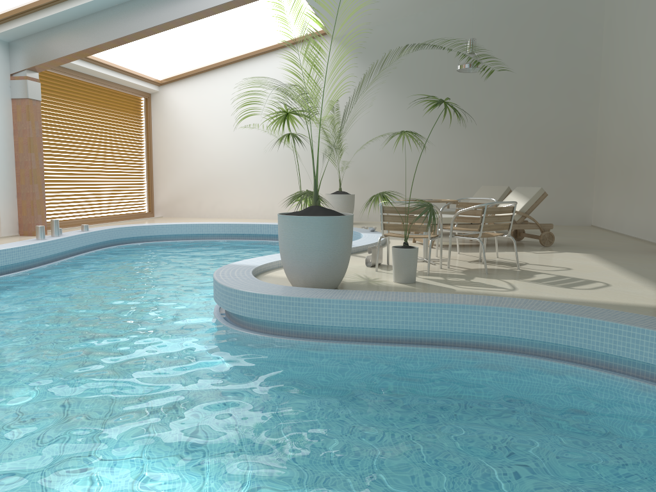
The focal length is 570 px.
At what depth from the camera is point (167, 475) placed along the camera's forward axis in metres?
2.30

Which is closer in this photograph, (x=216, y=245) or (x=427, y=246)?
(x=427, y=246)

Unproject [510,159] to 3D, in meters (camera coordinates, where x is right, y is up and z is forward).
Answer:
(4.01, 1.90, 12.44)

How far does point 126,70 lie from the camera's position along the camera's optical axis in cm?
1210

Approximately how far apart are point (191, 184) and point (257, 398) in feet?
37.5

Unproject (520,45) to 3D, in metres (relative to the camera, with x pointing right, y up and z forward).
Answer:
(4.12, 4.30, 12.15)

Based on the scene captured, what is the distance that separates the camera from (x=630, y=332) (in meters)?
3.43

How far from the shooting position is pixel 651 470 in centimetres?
237

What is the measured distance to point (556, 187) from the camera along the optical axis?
12332 mm

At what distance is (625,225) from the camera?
1009cm

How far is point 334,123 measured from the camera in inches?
490

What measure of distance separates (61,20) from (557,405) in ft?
28.8

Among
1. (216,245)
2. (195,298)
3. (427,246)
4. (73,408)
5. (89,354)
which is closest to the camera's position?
(73,408)

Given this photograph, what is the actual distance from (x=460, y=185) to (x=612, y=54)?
3.87 metres

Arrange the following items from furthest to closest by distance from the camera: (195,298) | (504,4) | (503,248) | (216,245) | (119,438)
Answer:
(504,4)
(216,245)
(503,248)
(195,298)
(119,438)

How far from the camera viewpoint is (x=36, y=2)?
8252mm

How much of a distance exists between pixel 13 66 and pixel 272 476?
9025 millimetres

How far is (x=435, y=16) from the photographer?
489 inches

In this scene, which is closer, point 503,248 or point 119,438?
point 119,438

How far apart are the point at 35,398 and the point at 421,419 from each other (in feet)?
6.81

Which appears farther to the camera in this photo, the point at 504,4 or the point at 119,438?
the point at 504,4

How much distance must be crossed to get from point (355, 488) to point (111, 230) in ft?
28.7

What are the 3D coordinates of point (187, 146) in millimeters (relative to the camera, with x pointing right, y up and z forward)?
(-3420, 2423, 13816)
